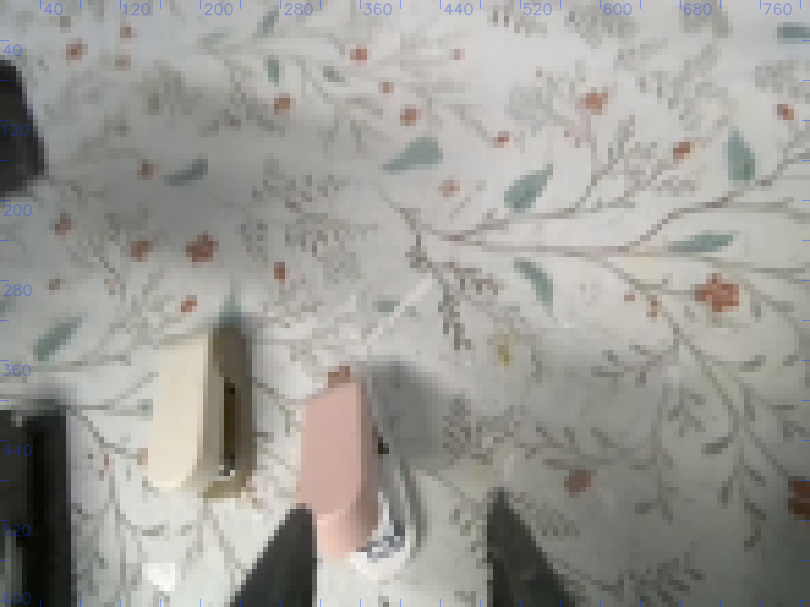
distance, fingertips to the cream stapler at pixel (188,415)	117 millimeters
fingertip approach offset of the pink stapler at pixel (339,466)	44 millimeters
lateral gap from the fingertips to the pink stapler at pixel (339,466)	left by 18 millimeters
